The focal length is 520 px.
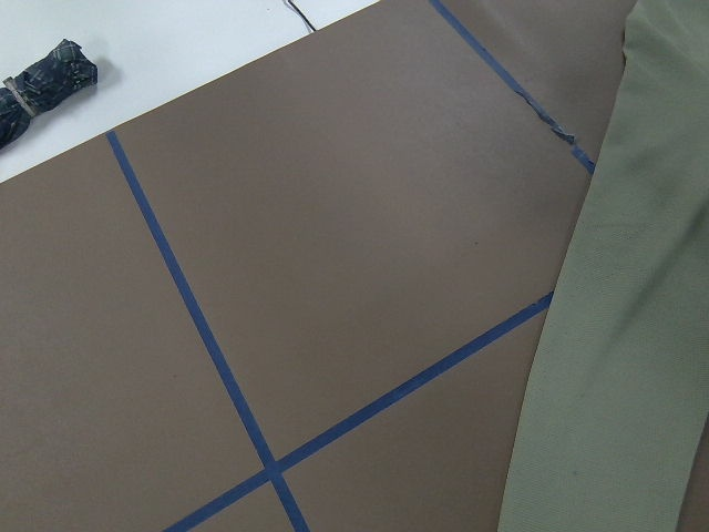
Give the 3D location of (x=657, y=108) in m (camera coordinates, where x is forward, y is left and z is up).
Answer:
(0.534, -0.314, 0.167)

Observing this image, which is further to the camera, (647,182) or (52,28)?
(52,28)

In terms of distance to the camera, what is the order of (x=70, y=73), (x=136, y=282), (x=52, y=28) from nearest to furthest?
(x=136, y=282)
(x=70, y=73)
(x=52, y=28)

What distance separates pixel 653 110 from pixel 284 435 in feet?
1.602

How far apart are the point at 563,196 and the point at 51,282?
50.3cm

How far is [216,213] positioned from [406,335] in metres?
0.225

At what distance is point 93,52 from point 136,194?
1.178ft

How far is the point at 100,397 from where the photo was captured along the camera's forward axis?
1.479 ft

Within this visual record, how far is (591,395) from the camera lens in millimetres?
427

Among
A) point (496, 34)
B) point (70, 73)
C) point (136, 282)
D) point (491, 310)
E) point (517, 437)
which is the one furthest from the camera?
point (70, 73)

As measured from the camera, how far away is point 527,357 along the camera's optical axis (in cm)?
44.3

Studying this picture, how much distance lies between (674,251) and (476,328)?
19.9 centimetres

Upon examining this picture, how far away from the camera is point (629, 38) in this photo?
0.570m

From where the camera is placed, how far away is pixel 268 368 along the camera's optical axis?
1.485 ft

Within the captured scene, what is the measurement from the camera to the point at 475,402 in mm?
431

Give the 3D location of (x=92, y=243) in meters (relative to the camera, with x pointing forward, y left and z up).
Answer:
(0.511, 0.261, 0.026)

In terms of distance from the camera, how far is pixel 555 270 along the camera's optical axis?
47.2cm

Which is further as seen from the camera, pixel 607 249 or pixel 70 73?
pixel 70 73

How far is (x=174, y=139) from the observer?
0.555 metres

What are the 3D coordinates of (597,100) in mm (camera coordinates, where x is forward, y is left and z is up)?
(542, -255, 178)

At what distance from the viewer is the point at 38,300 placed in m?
0.490

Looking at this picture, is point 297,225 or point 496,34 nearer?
point 297,225

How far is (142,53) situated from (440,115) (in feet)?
1.534
